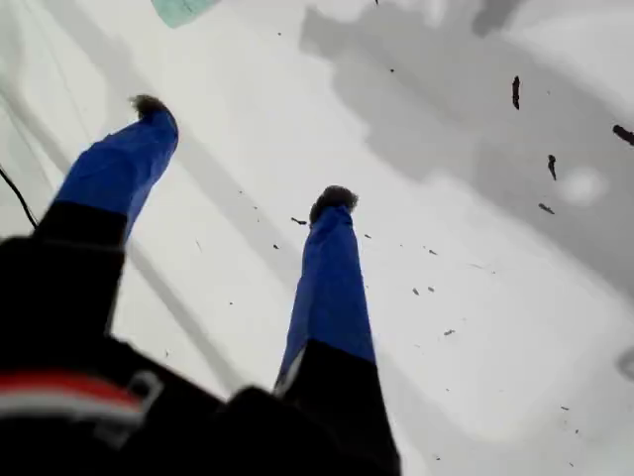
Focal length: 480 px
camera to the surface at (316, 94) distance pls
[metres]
About 0.227 metres from the camera.
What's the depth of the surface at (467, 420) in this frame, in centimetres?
The depth is 25.8 centimetres.
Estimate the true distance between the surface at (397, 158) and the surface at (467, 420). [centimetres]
Best guess: 14.5 centimetres.
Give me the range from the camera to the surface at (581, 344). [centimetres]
Looks like 20.2 centimetres.
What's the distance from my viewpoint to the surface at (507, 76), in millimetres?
The surface at (507, 76) sits about 174 millimetres away.
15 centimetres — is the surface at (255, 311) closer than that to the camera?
no
